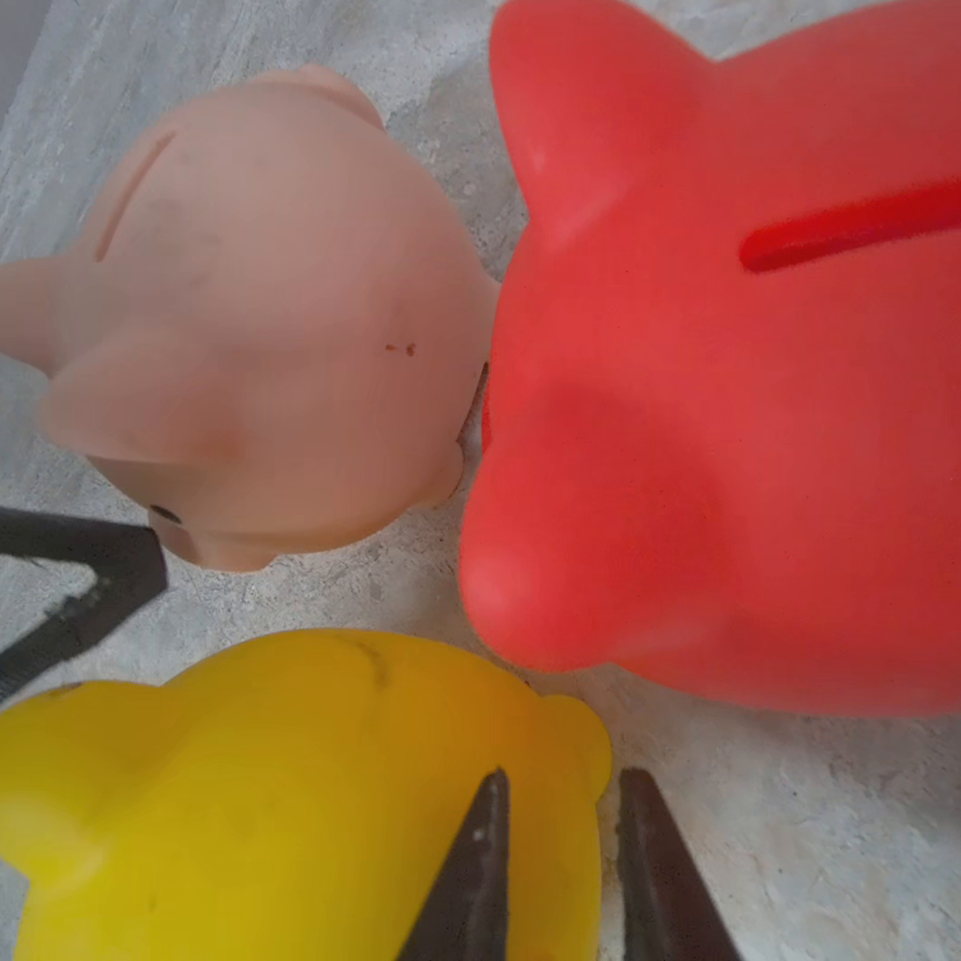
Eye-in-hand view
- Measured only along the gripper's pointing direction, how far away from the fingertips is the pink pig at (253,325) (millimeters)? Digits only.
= 63
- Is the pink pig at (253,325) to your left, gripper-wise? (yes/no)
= Yes.
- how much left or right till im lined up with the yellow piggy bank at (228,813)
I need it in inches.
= 2.2 left
